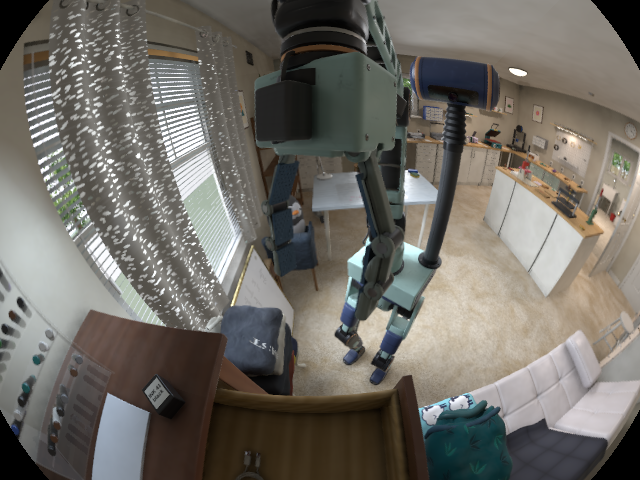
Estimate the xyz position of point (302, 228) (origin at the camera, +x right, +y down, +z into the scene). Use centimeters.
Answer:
(-14.3, -9.4, 178.3)

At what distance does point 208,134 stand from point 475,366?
2.606 meters

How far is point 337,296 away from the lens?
6.344 ft

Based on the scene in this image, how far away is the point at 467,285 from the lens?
180.4 centimetres

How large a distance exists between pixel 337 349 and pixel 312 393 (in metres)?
0.395

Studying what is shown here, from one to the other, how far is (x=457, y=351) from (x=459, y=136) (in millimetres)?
1611

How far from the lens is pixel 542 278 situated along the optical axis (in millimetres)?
1481

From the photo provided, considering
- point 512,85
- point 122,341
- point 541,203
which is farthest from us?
point 512,85

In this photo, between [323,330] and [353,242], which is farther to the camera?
[353,242]

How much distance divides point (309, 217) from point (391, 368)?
2258mm

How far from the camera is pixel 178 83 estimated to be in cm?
79.3

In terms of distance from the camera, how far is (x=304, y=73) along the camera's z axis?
0.340 ft

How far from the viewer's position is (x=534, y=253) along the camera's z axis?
5.328ft

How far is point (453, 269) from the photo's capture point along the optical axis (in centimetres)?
200.2

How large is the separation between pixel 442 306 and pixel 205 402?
6.428 feet

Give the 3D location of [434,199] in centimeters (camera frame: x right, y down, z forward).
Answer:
(99.6, -35.2, 169.9)

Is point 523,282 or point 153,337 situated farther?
point 523,282

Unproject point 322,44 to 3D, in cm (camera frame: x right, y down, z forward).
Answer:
(0.2, -12.0, 9.6)

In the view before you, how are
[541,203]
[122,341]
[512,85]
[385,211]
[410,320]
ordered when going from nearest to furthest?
[385,211] < [122,341] < [410,320] < [541,203] < [512,85]

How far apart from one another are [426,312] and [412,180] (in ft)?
4.259

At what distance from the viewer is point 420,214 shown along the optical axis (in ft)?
9.516

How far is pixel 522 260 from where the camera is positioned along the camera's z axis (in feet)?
6.043

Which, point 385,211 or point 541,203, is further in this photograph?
point 541,203
